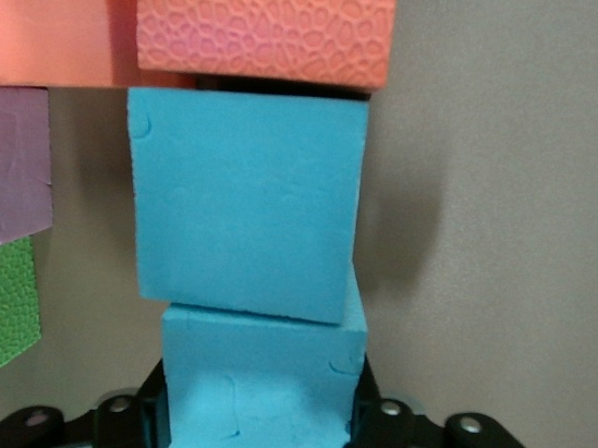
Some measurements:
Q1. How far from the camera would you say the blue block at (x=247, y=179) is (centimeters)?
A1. Estimated at 10.6 centimeters.

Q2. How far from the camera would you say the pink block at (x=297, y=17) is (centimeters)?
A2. Estimated at 9.3 centimeters.

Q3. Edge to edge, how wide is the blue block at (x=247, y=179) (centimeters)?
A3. My estimate is 5.8 centimeters.

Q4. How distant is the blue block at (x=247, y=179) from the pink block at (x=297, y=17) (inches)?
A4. 1.5 inches

